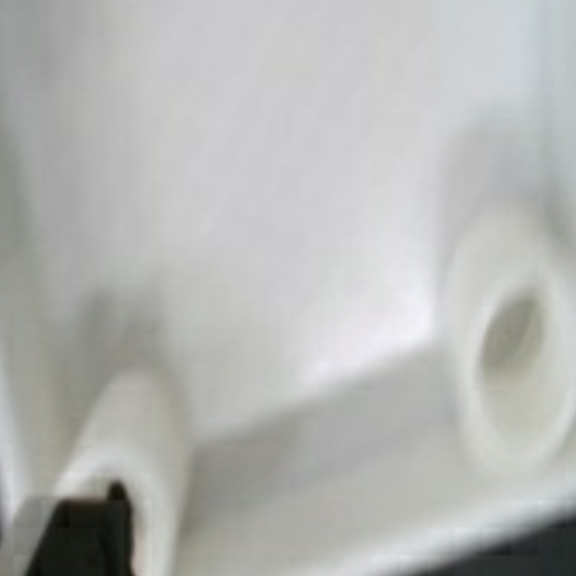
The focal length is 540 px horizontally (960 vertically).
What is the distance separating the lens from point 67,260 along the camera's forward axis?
169 millimetres

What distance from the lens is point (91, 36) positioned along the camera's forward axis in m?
0.156

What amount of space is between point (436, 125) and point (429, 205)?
0.014 m

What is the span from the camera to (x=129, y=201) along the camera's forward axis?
0.165 meters

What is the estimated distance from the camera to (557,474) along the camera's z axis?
16.7 centimetres

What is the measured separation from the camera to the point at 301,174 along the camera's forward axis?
0.534 feet

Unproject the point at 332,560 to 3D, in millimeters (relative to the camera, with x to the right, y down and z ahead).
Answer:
(13, 46, 164)

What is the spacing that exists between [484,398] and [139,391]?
0.350 ft

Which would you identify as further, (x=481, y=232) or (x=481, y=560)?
(x=481, y=560)

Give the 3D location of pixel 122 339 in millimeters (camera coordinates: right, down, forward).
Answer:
(-51, 9, 173)

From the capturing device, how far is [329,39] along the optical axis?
0.155 m

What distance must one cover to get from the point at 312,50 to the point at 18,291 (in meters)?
0.093

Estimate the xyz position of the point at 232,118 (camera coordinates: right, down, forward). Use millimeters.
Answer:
(-16, -28, 160)

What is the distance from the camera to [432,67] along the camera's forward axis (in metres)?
0.155

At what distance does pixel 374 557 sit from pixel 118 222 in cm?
9.4

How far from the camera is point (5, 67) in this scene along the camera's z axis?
15.8 centimetres

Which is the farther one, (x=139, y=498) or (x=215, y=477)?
(x=215, y=477)

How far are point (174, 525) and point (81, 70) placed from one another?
0.079 meters

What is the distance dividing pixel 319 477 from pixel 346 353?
27 millimetres

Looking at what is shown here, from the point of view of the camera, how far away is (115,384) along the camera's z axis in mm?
175
